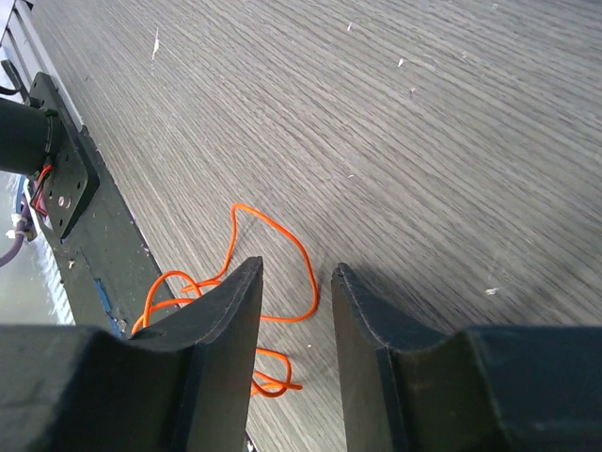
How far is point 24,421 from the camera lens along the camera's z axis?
0.030m

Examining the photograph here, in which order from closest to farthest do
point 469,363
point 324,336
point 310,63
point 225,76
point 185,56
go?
point 469,363, point 324,336, point 310,63, point 225,76, point 185,56

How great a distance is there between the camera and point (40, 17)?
0.429 meters

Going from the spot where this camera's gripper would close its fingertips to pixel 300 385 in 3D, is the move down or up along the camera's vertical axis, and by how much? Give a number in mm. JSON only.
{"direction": "down", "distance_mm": 51}

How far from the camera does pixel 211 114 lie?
21.7 cm

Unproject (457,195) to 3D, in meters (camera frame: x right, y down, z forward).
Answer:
(0.055, -0.011, 0.129)

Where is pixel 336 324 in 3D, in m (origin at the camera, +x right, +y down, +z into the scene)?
(0.012, 0.035, 0.132)

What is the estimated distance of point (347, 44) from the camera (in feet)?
0.540

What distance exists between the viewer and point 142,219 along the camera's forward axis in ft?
0.818

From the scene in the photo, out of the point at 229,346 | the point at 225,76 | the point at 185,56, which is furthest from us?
the point at 185,56

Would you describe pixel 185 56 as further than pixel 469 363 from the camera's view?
Yes

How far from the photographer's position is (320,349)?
156 mm

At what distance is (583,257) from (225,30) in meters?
0.212

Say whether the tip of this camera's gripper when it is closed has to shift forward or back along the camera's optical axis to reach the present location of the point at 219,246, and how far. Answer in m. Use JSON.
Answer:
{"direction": "forward", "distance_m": 0.051}

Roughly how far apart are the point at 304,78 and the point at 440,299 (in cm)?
11.9

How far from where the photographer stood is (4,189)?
428mm

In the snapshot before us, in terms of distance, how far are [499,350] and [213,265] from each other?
0.180 meters

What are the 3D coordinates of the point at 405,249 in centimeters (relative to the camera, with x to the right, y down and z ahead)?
(3.9, 0.9, 13.9)

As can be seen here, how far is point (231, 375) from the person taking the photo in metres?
0.091

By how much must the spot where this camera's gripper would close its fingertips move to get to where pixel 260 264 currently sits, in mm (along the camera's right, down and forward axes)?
(-14, -3, -1)

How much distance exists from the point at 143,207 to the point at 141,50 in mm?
124

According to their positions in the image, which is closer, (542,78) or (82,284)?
(542,78)

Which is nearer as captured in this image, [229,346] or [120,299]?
[229,346]

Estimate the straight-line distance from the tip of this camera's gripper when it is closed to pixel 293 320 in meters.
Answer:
0.028

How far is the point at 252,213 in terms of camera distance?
0.186m

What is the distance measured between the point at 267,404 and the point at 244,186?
0.107 metres

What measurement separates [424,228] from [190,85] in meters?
0.177
